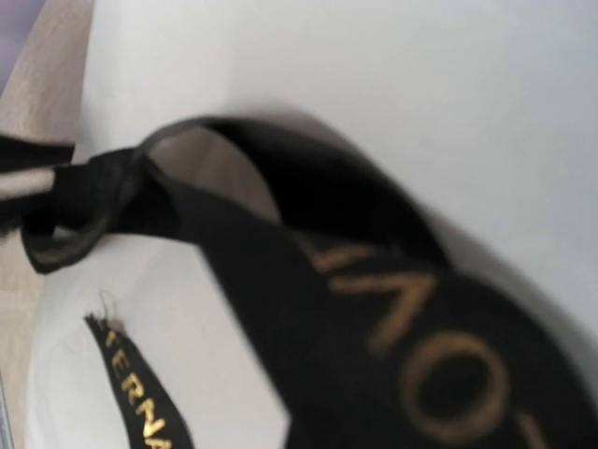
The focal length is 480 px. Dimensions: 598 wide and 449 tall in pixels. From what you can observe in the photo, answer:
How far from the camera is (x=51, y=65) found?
40.5 cm

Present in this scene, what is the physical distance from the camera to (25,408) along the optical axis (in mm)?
278

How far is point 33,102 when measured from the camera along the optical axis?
41.8cm

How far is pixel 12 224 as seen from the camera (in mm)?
210

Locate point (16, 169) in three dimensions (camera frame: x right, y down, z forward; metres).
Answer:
(-0.135, -0.027, 0.211)

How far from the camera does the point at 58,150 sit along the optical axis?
22.2 centimetres

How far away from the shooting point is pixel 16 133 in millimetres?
437

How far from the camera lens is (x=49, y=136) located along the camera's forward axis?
1.165 ft

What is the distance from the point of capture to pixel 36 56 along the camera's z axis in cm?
46.0

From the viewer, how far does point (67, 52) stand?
37.8 centimetres

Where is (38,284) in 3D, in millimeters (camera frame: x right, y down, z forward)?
(-173, 41, 299)

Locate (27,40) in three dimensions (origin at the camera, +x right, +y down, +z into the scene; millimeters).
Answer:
(-331, -228, 523)
